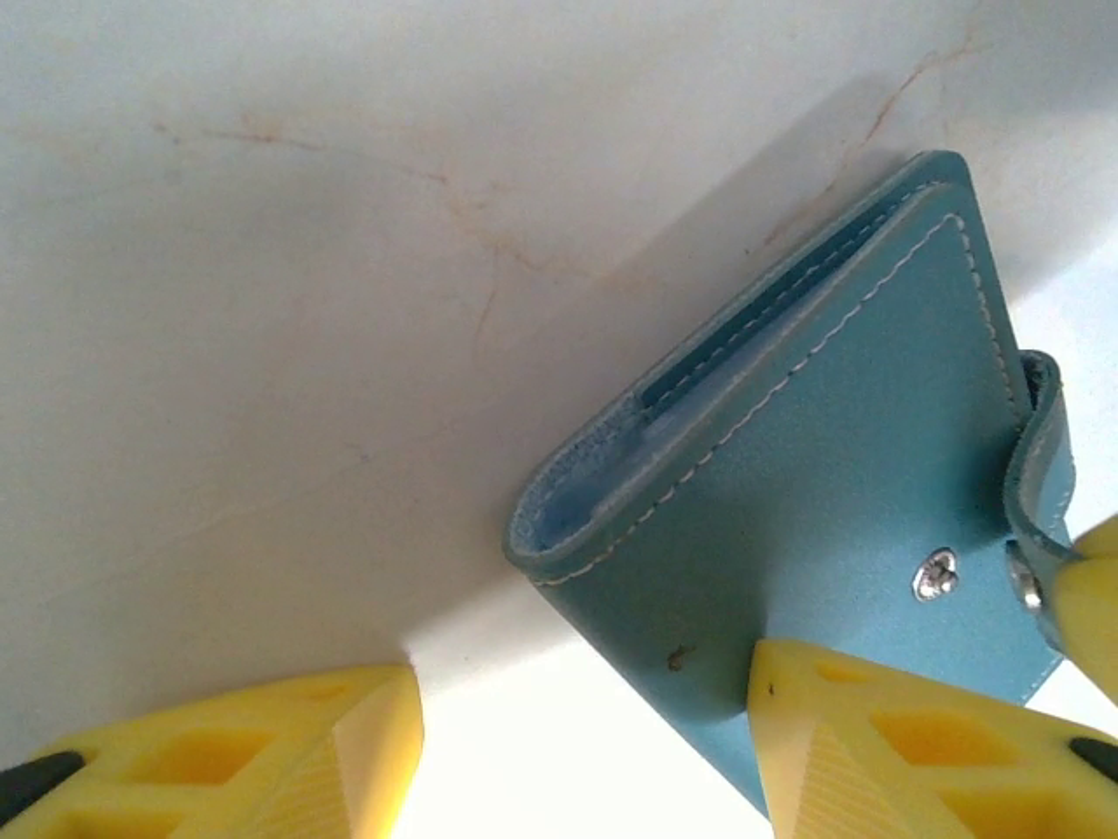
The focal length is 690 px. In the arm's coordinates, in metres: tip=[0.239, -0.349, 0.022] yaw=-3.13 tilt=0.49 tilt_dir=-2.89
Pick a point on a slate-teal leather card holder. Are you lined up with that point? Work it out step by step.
Slate-teal leather card holder: at (766, 490)
Spot straight below the gripper: (551, 648)
Error right in the image ≈ 0.019 m
Error up in the image ≈ 0.029 m
Image right, in the arm's axes = (cos(yaw), sin(yaw)) = (cos(-3.13), sin(-3.13)) = (-1.000, -0.012)
Image up, in the arm's axes = (-sin(yaw), cos(yaw)) = (0.012, -1.000)
Move = error right × image right + error up × image up = 0.019 × (-1.000, -0.012) + 0.029 × (0.012, -1.000) = (-0.019, -0.029) m
Goal = tip + move = (0.239, -0.349) + (-0.019, -0.029) = (0.220, -0.378) m
Distance to move = √((-0.019)² + (-0.029)²) = 0.035 m
Lined up (within 0.02 m)? 0.035 ≥ 0.02, so no
